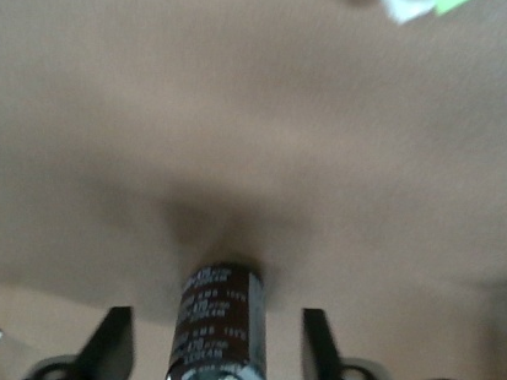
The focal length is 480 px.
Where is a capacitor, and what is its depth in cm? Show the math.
Position in the image: (217, 340)
Edge pixels: (173, 342), (264, 342)
Size in the image = 264 - 173 = 91 px
Actual size ≈ 2.8 cm
Depth = focal length * actual size / size in the image = 480 * 2.8 / 91 = 14.8 cm
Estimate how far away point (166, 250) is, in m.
0.164
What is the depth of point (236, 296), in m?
0.154
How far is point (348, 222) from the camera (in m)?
0.158
